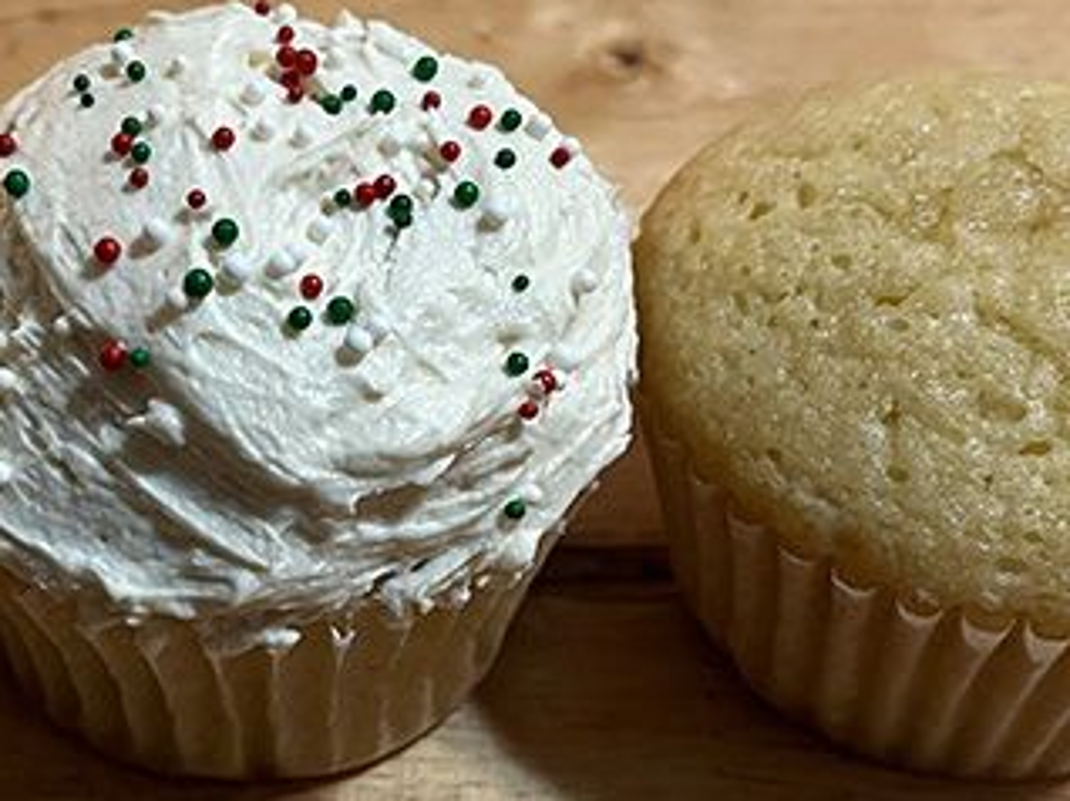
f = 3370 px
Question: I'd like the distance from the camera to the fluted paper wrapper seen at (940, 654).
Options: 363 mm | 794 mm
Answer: 363 mm

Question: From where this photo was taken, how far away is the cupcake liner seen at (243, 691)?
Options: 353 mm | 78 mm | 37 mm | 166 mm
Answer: 353 mm

